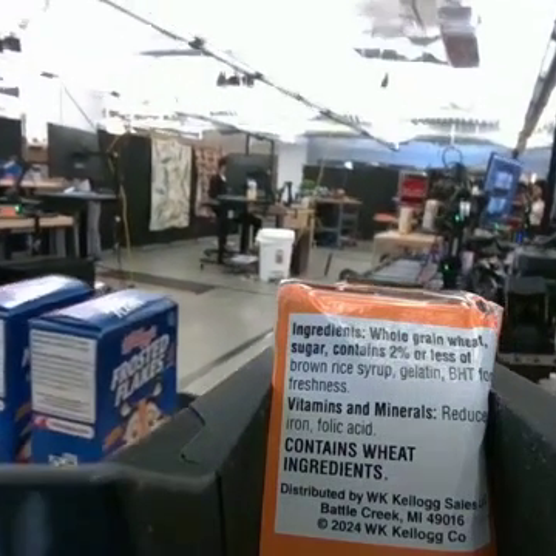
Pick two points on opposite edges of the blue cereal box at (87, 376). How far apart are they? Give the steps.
Real span ≈ 7.9 cm
Opposite edges: (33, 377), (175, 375)
Apparent span = √((175 − 33)² + (377 − 375)²) = 142 px
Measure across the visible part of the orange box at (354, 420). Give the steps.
Real span ≈ 3.5 cm
Opposite edges: (270, 418), (486, 424)
Apparent span = √((486 − 270)² + (424 − 418)²) = 216 px
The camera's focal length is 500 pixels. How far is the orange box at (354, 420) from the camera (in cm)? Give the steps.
Depth = focal length × real span ÷ apparent span = 500 × 3.5 ÷ 216 = 8.1 cm
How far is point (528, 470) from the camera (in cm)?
7.3
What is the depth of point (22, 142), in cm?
433.3
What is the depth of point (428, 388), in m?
0.08
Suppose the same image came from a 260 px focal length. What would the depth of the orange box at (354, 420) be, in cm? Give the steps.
Depth = focal length × real span ÷ apparent span = 260 × 3.5 ÷ 216 = 4.2 cm
